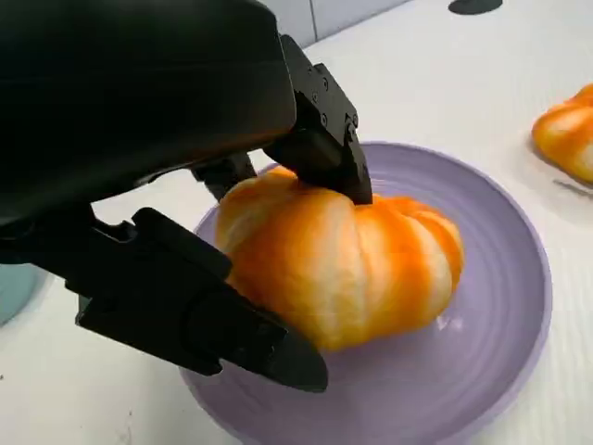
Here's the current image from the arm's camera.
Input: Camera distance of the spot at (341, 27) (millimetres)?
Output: Around 416 mm.
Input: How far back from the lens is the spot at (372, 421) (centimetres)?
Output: It's 15.7 cm away.
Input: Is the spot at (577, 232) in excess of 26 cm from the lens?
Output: no
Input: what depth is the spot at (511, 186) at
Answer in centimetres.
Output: Somewhere near 23.0 cm.
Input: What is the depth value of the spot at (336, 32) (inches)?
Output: Estimated at 16.5 in.
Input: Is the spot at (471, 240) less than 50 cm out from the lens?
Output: yes
